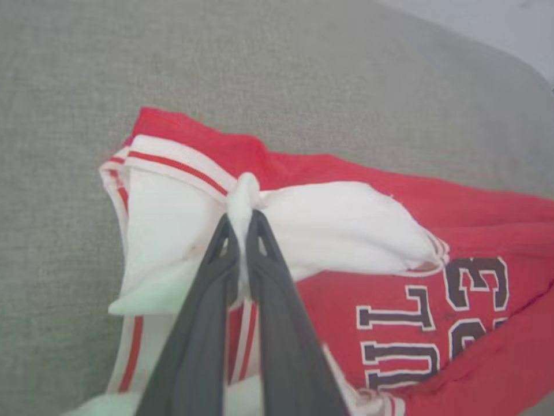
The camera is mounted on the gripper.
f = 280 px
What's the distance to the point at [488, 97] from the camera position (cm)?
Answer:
34.6
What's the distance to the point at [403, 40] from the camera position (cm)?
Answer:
31.6
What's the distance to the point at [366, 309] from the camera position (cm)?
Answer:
18.2
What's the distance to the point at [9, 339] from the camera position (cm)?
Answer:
10.7
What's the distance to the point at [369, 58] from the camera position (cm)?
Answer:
27.2
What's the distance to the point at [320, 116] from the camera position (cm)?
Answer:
21.7
